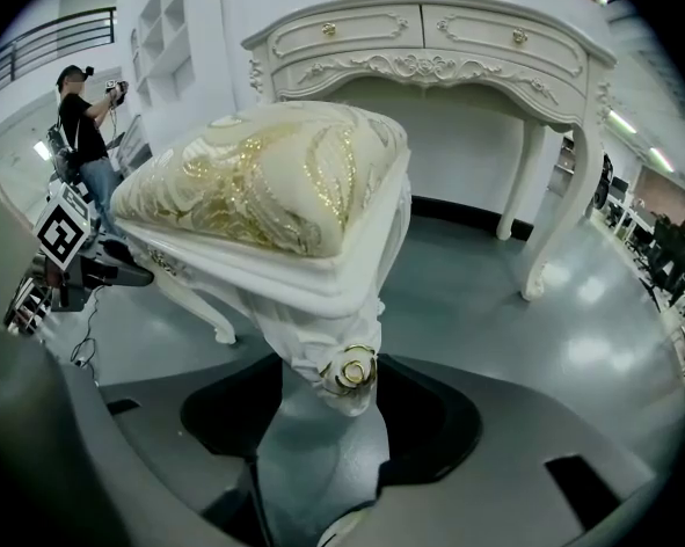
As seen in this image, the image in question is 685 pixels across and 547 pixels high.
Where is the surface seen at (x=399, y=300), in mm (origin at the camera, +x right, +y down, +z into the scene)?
(159, 76, 477)

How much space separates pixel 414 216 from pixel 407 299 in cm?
50.1

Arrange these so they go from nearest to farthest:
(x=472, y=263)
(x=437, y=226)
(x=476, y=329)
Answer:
(x=476, y=329) < (x=472, y=263) < (x=437, y=226)

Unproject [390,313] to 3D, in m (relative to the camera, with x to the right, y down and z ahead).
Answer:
(0.126, 0.106, 0.453)

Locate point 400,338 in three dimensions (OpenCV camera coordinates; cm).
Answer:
(14.0, 15.8, 40.2)

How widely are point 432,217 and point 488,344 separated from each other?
24.66 inches

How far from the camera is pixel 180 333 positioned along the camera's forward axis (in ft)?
1.308

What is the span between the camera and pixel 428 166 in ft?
2.159

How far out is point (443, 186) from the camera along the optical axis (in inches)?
26.90

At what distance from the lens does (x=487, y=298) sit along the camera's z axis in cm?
45.5

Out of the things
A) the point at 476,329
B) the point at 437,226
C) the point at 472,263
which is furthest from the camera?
the point at 437,226

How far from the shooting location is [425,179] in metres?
0.700

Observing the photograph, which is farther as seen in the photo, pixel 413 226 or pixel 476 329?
pixel 413 226

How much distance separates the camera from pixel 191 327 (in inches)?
16.28

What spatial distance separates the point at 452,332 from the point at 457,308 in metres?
0.077

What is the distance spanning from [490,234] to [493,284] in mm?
334

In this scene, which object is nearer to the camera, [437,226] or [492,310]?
[492,310]

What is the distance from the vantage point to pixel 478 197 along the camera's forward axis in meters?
0.638

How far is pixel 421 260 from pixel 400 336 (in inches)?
11.71

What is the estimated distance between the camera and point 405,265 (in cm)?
56.7

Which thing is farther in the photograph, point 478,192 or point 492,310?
point 478,192

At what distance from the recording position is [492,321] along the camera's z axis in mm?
405

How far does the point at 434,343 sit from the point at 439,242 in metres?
0.421
